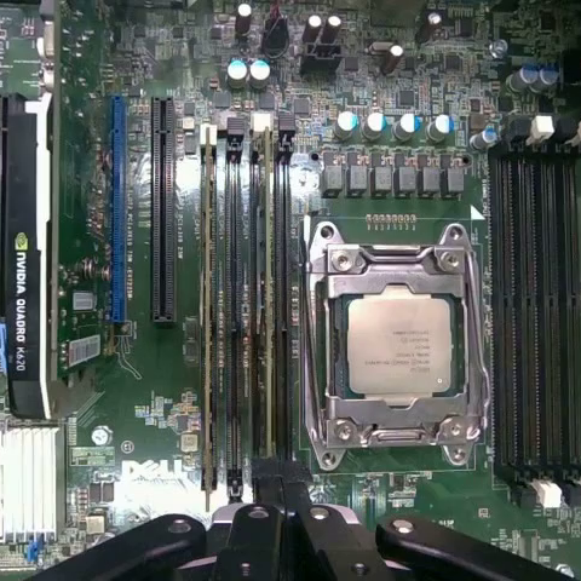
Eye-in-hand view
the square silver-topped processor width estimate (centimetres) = 4.4
